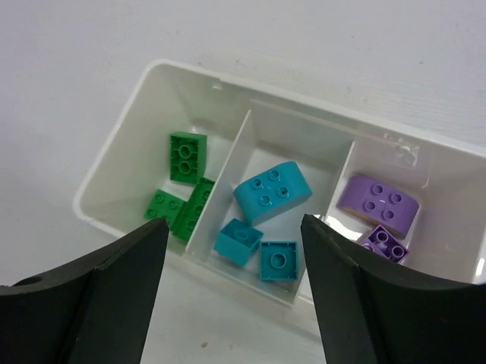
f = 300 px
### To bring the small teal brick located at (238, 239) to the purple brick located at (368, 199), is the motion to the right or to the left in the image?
Right.

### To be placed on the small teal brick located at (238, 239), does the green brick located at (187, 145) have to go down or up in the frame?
Down.

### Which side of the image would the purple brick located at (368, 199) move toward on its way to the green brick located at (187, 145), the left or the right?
Left.

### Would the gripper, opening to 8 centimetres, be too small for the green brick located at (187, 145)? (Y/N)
N.

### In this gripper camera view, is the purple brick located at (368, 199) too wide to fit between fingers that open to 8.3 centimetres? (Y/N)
N.

